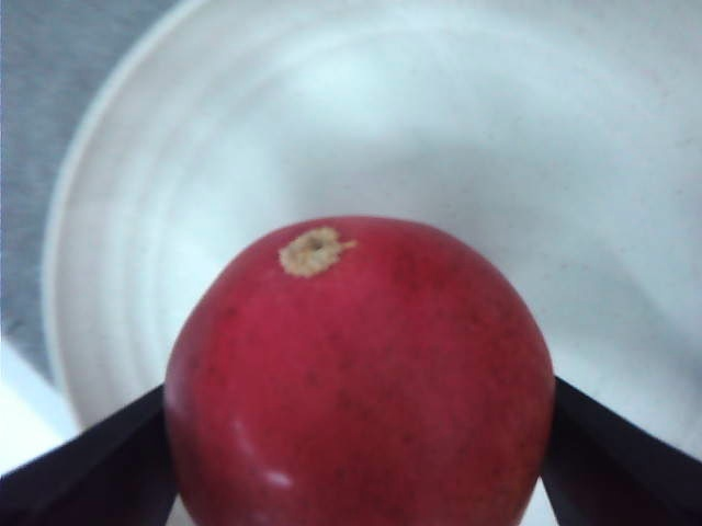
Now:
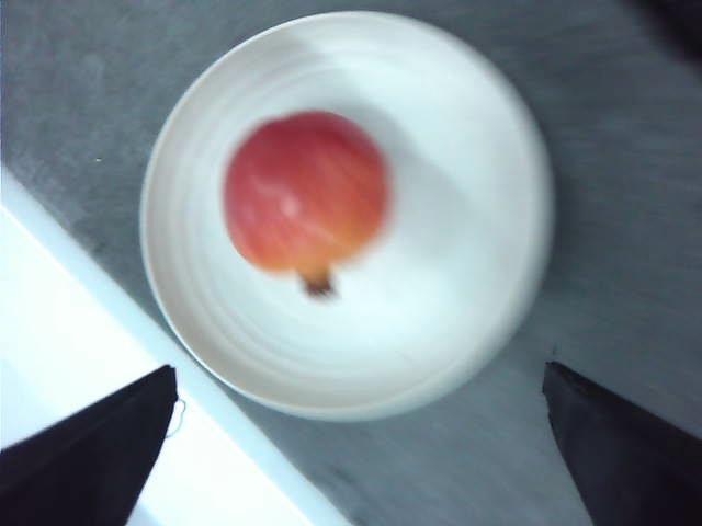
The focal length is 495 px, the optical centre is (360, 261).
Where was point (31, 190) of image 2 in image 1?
out of view
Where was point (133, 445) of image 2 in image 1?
on the gripper
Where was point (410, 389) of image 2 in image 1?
out of view
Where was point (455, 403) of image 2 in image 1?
out of view
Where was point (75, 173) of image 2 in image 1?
out of view
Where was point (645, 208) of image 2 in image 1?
out of view
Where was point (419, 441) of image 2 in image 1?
out of view
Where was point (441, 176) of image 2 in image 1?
[594, 253]
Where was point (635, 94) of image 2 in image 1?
out of view
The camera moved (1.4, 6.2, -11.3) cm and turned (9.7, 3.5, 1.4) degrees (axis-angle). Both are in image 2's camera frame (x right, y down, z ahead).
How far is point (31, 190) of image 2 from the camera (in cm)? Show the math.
In image 1: out of view, so can't triangulate
Depth ≈ 28.3 cm
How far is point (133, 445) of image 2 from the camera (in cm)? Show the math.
In image 1: it moves with the camera, so can't triangulate
Depth ≈ 9.0 cm
